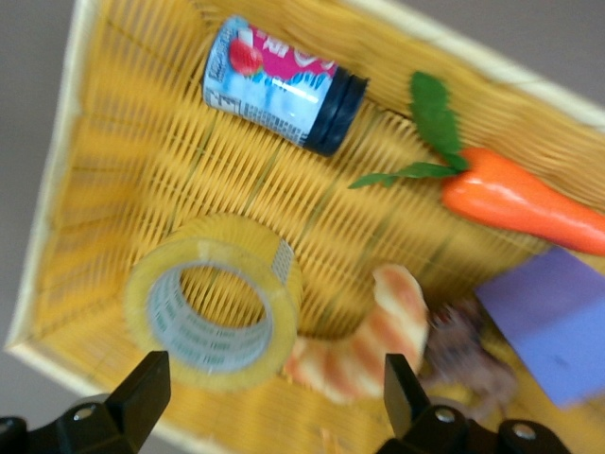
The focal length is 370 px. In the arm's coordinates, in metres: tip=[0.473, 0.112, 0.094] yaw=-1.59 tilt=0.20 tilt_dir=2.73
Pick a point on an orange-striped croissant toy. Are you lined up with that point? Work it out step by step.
Orange-striped croissant toy: pixel (378, 341)
Going straight down, the gripper lands at: (294, 293)
Offset right in the image: about 0.056 m
Offset up in the image: about -0.044 m
Image right, in the arm's axes = (cos(yaw), sin(yaw)) = (cos(-1.59), sin(-1.59)) = (-0.019, -1.000)
Image up, in the arm's axes = (-sin(yaw), cos(yaw)) = (1.000, -0.019)
Move = offset right * image right + offset up * image up = 0.056 * (-0.019, -1.000) + (-0.044) * (1.000, -0.019) = (-0.045, -0.055) m
Target = tip + move = (0.473, 0.112) + (-0.045, -0.055) = (0.428, 0.057) m
Length of the move = sqrt((-0.045)^2 + (-0.055)^2) = 0.071 m
Lined up (within 0.02 m)? 0.071 >= 0.02, so no
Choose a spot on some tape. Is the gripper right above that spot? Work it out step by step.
Tape: pixel (216, 317)
Going straight down, the gripper lands at: (294, 293)
Offset right in the image: about -0.067 m
Offset up in the image: about -0.046 m
Image right, in the arm's axes = (cos(yaw), sin(yaw)) = (cos(-1.59), sin(-1.59)) = (-0.019, -1.000)
Image up, in the arm's axes = (-sin(yaw), cos(yaw)) = (1.000, -0.019)
Move = offset right * image right + offset up * image up = -0.067 * (-0.019, -1.000) + (-0.046) * (1.000, -0.019) = (-0.045, 0.068) m
Target = tip + move = (0.473, 0.112) + (-0.045, 0.068) = (0.428, 0.180) m
Length of the move = sqrt((-0.045)^2 + 0.068^2) = 0.082 m
Lined up (within 0.02 m)? 0.082 >= 0.02, so no
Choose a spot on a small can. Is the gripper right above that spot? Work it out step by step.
Small can: pixel (284, 85)
Going straight down, the gripper lands at: (294, 293)
Offset right in the image: about -0.002 m
Offset up in the image: about 0.120 m
Image right, in the arm's axes = (cos(yaw), sin(yaw)) = (cos(-1.59), sin(-1.59)) = (-0.019, -1.000)
Image up, in the arm's axes = (-sin(yaw), cos(yaw)) = (1.000, -0.019)
Move = offset right * image right + offset up * image up = -0.002 * (-0.019, -1.000) + 0.120 * (1.000, -0.019) = (0.120, 0.000) m
Target = tip + move = (0.473, 0.112) + (0.120, 0.000) = (0.593, 0.112) m
Length of the move = sqrt(0.120^2 + 0.000^2) = 0.120 m
Lined up (within 0.02 m)? 0.120 >= 0.02, so no
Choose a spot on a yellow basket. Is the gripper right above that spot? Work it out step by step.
Yellow basket: pixel (123, 189)
Going straight down, the gripper lands at: (294, 293)
Offset right in the image: about -0.119 m
Offset up in the image: about 0.058 m
Image right, in the arm's axes = (cos(yaw), sin(yaw)) = (cos(-1.59), sin(-1.59)) = (-0.019, -1.000)
Image up, in the arm's axes = (-sin(yaw), cos(yaw)) = (1.000, -0.019)
Move = offset right * image right + offset up * image up = -0.119 * (-0.019, -1.000) + 0.058 * (1.000, -0.019) = (0.060, 0.118) m
Target = tip + move = (0.473, 0.112) + (0.060, 0.118) = (0.533, 0.230) m
Length of the move = sqrt(0.060^2 + 0.118^2) = 0.132 m
Lined up (within 0.02 m)? 0.132 >= 0.02, so no
